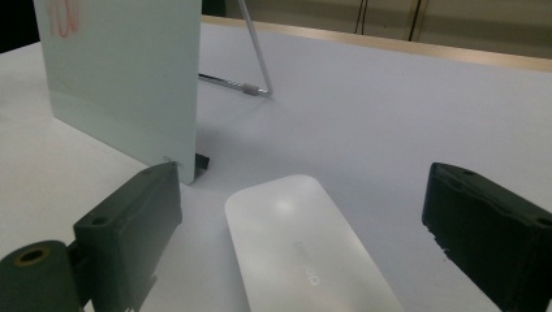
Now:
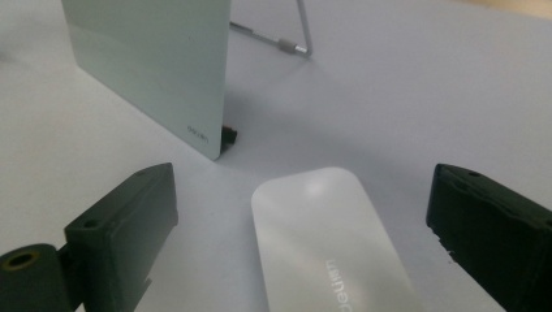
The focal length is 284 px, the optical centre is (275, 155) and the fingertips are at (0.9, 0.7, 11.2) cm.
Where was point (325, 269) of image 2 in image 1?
[296, 258]
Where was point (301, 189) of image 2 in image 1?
[270, 194]
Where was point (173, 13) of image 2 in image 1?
[150, 56]
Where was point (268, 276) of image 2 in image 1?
[244, 267]
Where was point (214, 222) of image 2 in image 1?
[191, 236]
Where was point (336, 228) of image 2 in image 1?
[304, 223]
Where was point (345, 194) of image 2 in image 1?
[310, 195]
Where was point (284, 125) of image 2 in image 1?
[252, 151]
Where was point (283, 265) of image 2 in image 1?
[256, 256]
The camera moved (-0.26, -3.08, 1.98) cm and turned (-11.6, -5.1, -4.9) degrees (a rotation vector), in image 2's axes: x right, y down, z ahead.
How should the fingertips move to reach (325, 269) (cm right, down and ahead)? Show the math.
Match in image 1: (296, 258)
Lens distortion: small
With the camera's turn undone = (296, 258) rotated by (11.6, 5.1, 4.9) degrees = (314, 200)
Shift in y = 200 - 269 = -69 px
Pixels from centre = 200 - 155 = 45 px
Depth = (focal length · move down - pixels from centre · move ahead) / shift = (284 · (-3.08) - 45 · 1.98) / (-69) = (-874.72 - 89.1) / (-69) = -963.82 / (-69) = 14.0 cm
Right of the camera = (x - centre x) · depth / focal length = (325 - 275) · 14.0 / 284 = 2.5 cm
Down from the camera = (y - centre y) · depth / focal length = (269 - 155) · 14.0 / 284 = 5.6 cm
Offset = (right, down, depth) - fingertips = (2.5, 5.6, 14.0) - (0.9, 0.7, 11.2) = (1.6, 4.9, 2.8) cm
Between the fingers? no
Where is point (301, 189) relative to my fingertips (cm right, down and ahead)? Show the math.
Match in image 1: (270, 194)
Lens distortion: small
With the camera's turn undone = (270, 194) rotated by (11.6, 5.1, 4.9) degrees = (294, 137)
Shift in y = 137 - 189 = -52 px
Pixels from centre = 137 - 155 = -18 px
Depth = (focal length · move down - pixels from centre · move ahead) / shift = (284 · (-3.08) - (-18) · 1.98) / (-52) = (-874.72 - (-35.64)) / (-52) = -839.08 / (-52) = 16.1 cm
Right of the camera = (x - centre x) · depth / focal length = (301 - 275) · 16.1 / 284 = 1.5 cm
Down from the camera = (y - centre y) · depth / focal length = (189 - 155) · 16.1 / 284 = 1.9 cm
Offset = (right, down, depth) - fingertips = (1.5, 1.9, 16.1) - (0.9, 0.7, 11.2) = (0.6, 1.2, 4.9) cm
Between the fingers? no
